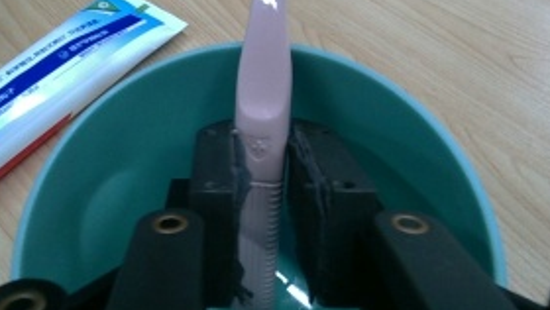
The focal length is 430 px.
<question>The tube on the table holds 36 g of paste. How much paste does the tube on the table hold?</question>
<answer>36 g</answer>
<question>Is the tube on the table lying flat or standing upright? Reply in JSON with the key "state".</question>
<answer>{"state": "lying flat"}</answer>
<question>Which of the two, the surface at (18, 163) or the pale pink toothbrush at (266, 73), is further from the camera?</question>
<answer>surface at (18, 163)</answer>
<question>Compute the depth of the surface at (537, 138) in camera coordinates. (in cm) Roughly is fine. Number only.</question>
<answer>20</answer>
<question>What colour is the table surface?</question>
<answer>The table surface is a light wood brown.</answer>
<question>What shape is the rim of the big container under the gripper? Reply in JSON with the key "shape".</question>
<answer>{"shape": "round"}</answer>
